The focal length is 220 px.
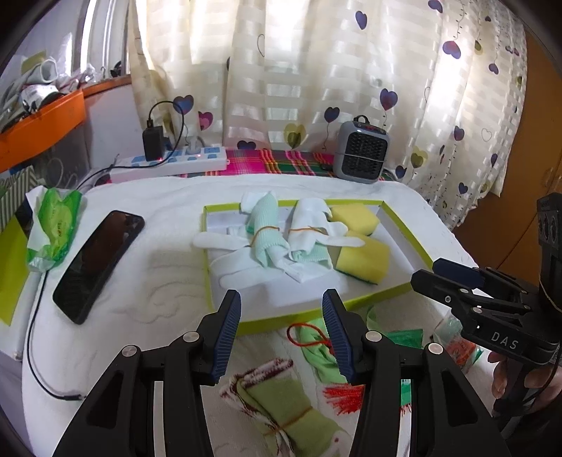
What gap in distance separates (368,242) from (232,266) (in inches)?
6.19

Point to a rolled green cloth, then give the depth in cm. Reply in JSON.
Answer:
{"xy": [278, 401], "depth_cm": 11.1}

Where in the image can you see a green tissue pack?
(56, 224)

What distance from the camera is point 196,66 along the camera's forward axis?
0.322 meters

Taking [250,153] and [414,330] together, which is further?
[250,153]

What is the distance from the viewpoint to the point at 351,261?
226mm

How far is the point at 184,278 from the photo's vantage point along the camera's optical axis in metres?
0.212

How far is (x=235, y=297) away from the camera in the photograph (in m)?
0.109

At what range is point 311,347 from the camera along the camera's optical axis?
172mm

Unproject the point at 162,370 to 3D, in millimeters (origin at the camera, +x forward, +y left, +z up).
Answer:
(62, 44, -50)

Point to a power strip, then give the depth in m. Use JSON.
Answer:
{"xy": [169, 165], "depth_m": 0.360}

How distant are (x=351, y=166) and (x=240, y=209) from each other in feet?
0.918

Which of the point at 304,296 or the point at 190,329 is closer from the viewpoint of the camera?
the point at 190,329

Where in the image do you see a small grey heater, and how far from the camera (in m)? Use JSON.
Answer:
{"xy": [362, 154], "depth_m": 0.403}

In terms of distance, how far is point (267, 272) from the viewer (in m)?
0.228

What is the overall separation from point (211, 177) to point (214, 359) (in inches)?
13.83

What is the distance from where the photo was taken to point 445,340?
0.586 feet

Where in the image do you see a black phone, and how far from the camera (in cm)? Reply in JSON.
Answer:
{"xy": [98, 260], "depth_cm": 18.7}

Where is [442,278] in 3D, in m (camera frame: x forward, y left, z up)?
(0.126, -0.120, -0.030)

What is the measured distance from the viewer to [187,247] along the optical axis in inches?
9.46

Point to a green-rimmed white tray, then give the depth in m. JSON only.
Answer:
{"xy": [253, 303], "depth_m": 0.201}

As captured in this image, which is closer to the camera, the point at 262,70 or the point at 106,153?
the point at 262,70

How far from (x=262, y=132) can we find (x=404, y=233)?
37.6 centimetres
